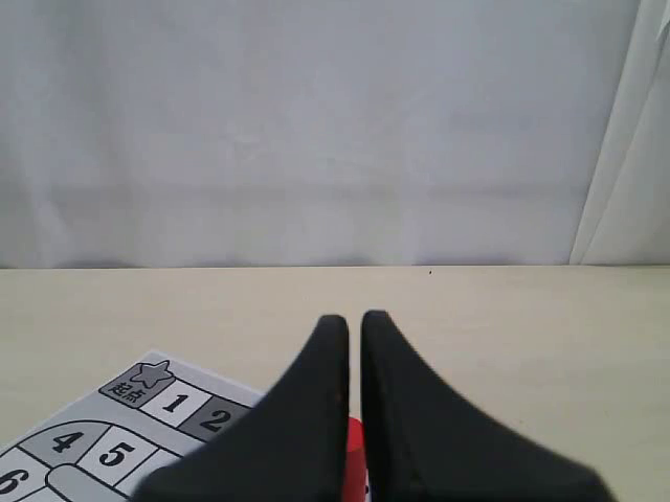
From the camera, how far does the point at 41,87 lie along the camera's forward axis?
64.9 centimetres

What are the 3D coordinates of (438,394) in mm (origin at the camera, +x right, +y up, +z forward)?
(16, -25, 79)

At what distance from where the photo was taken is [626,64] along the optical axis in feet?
2.07

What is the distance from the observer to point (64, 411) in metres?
0.45

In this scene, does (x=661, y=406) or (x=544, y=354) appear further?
(x=544, y=354)

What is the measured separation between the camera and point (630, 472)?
0.39 metres

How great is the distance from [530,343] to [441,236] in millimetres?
220

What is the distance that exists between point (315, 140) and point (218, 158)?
0.433ft

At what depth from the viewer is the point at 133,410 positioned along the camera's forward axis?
17.83 inches

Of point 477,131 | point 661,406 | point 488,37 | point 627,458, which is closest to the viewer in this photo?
point 627,458

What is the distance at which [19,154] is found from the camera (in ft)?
2.24

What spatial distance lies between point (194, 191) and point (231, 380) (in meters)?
0.30

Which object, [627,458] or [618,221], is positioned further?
[618,221]

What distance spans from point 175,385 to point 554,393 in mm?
349

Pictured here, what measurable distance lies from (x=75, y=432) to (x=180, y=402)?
84 mm

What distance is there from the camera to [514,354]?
0.53 m

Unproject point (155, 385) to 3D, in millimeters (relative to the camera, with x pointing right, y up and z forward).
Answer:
(-167, -145, 484)

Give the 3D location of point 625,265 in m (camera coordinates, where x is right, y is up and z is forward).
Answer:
(0.415, -0.049, 0.742)

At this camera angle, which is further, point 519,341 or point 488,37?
point 488,37

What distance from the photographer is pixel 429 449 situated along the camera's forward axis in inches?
2.43

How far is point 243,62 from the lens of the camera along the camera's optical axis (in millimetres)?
637

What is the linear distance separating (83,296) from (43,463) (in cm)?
28.6

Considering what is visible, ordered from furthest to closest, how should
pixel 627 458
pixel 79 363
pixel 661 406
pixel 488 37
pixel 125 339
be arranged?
pixel 488 37, pixel 125 339, pixel 79 363, pixel 661 406, pixel 627 458
